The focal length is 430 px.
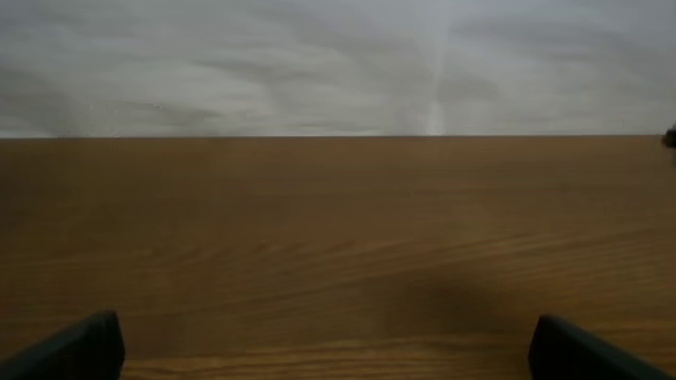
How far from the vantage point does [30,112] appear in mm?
564

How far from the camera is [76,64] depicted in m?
0.544

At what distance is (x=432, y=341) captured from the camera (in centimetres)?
32.2

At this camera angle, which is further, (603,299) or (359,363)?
(603,299)

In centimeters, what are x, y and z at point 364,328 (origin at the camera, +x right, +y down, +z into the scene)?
(2.0, 10.6, 32.7)

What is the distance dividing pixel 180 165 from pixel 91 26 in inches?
8.30

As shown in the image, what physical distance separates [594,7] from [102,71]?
69.6cm

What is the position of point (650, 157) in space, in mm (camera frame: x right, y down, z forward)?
(470, -49, 654)

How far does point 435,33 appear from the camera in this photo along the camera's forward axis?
1.981 ft

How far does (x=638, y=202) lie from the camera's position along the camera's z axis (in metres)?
0.530

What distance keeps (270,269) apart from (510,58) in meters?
0.490

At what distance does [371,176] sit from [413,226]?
114 millimetres

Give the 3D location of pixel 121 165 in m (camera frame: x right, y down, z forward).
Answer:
(-0.277, -0.031, 0.529)

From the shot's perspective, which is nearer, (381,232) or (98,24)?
(381,232)

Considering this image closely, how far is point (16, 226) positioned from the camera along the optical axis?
0.408 metres

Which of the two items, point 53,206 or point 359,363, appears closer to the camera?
point 359,363

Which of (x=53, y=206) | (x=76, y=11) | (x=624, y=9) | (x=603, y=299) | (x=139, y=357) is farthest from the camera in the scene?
(x=624, y=9)

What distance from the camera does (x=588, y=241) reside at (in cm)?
44.8

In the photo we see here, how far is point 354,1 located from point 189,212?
35.0cm

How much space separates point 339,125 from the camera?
0.652 m

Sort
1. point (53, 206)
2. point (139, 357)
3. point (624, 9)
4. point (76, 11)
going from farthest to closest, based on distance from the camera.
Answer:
point (624, 9) > point (76, 11) > point (53, 206) > point (139, 357)

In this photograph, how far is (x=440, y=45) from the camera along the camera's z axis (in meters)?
0.614

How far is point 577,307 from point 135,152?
0.538 m
